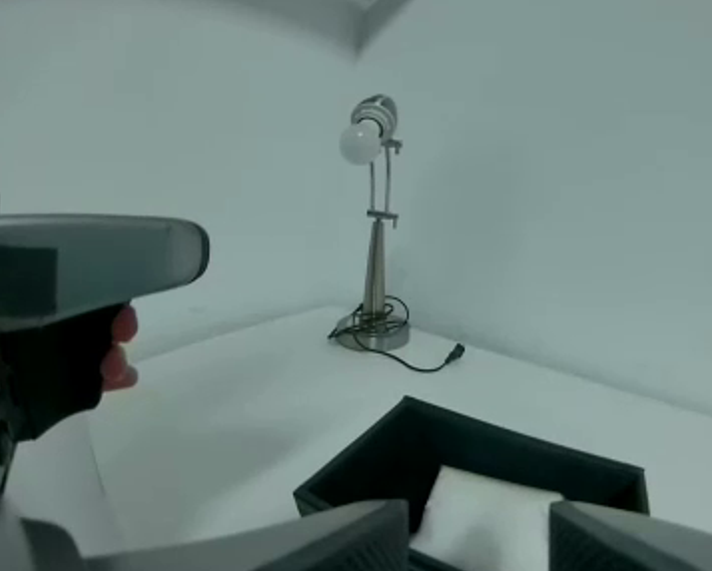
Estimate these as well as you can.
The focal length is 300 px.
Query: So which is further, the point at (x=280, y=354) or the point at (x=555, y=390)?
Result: point at (x=280, y=354)
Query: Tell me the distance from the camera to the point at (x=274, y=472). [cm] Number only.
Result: 29.3
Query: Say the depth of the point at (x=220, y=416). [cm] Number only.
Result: 39.5
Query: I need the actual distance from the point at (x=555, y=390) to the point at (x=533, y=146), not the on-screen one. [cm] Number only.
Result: 44.4
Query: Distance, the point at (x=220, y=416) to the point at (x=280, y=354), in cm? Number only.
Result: 19.0
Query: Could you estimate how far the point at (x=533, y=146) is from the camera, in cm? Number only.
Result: 48.0
